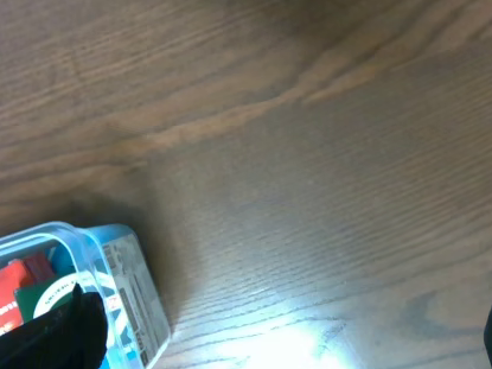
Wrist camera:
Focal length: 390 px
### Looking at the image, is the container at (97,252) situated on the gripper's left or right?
Left.

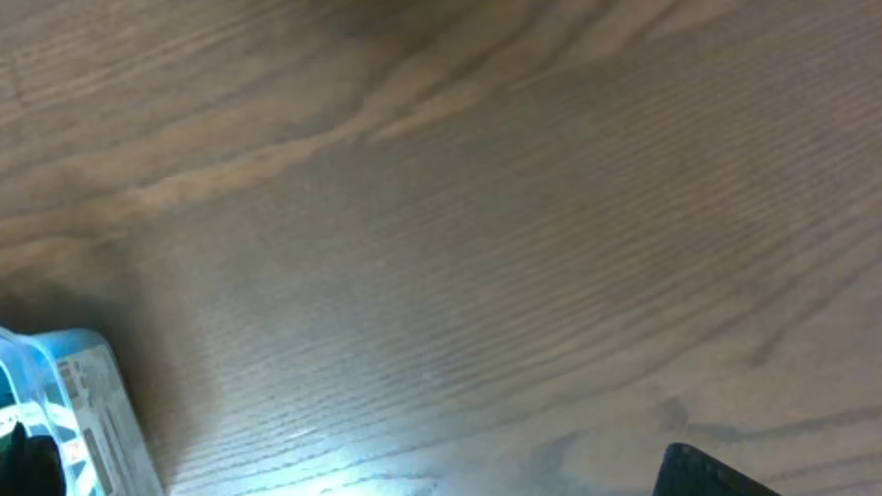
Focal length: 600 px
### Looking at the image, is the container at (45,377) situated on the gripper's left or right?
Left.

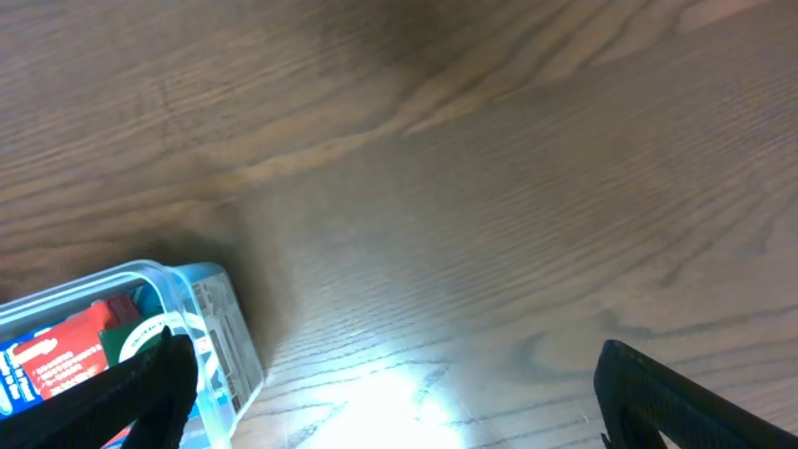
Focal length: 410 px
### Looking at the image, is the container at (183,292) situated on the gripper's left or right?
Left.

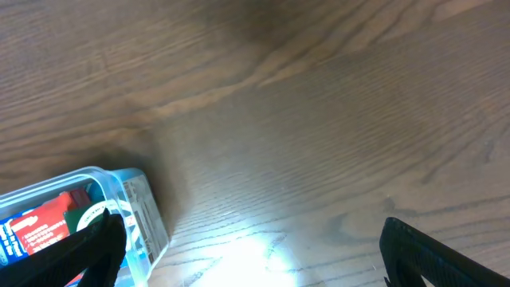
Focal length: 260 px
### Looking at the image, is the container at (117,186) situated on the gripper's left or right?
Left.

